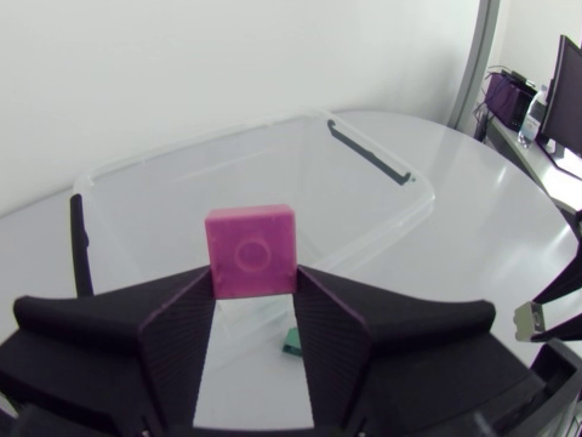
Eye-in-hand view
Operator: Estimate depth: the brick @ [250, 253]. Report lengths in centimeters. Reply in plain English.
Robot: The estimated depth of the brick @ [250, 253] from the camera is 9.7 centimeters.
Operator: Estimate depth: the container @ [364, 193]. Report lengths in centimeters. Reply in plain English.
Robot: The estimated depth of the container @ [364, 193] from the camera is 29.7 centimeters.
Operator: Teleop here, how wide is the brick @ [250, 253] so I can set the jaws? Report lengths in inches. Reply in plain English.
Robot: The width of the brick @ [250, 253] is 1.2 inches.
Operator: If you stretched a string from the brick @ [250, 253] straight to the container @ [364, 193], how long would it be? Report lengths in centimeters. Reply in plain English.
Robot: A string stretched from the brick @ [250, 253] to the container @ [364, 193] would measure 23.9 centimeters.
